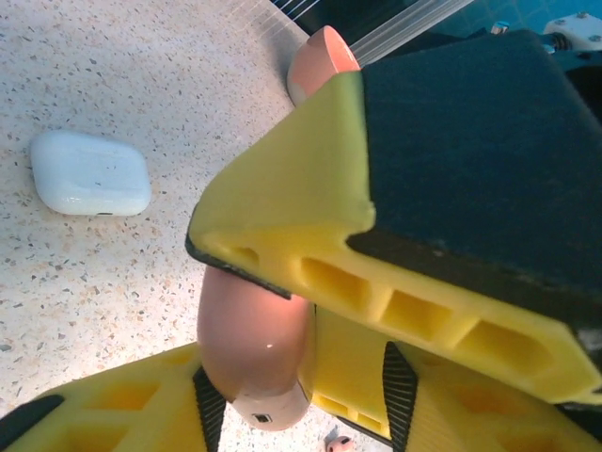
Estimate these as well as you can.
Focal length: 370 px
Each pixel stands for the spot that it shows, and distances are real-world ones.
[request] Find the distance between the spot at pixel (83, 241) and the spot at pixel (266, 323).
[reply] 16.9 centimeters.
[request] Checking: how far is the spot at pixel (158, 102) from my camera right now?
[reply] 27.6 centimeters.
[request] Pick the farther one: the spot at pixel (266, 323) or the spot at pixel (112, 323).
[reply] The spot at pixel (112, 323).
